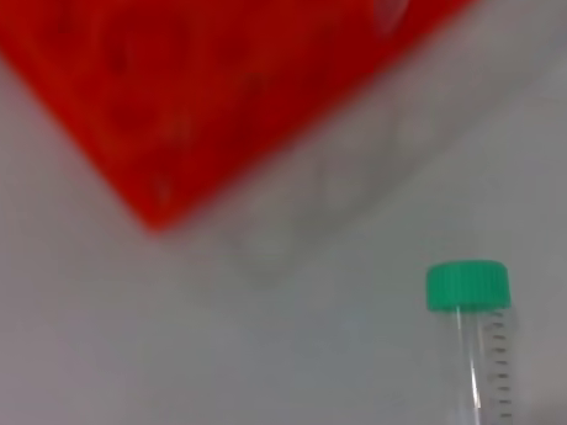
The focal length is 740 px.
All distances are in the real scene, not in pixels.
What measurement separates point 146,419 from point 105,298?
44 millimetres

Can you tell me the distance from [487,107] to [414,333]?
0.317ft

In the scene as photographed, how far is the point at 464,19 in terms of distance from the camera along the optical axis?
30.8 cm

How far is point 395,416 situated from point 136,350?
0.089 metres

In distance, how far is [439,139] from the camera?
11.26 inches

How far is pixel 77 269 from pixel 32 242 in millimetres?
20

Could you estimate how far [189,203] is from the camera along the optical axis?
273 millimetres

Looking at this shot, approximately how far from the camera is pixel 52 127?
11.40 inches

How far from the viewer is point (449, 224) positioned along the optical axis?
272 millimetres

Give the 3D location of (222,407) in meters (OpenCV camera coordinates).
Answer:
(-0.020, 0.064, 0.246)

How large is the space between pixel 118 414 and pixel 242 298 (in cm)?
5.5

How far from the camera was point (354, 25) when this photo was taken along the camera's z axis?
27.3 centimetres

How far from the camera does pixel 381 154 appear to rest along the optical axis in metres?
0.284

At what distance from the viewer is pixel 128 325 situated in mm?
258

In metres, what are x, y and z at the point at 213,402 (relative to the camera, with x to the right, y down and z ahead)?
(-0.023, 0.062, 0.247)

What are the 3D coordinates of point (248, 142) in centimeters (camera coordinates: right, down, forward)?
(-1.3, -2.6, 27.5)

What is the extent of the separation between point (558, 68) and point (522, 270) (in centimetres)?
8.9

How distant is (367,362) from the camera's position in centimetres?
25.2
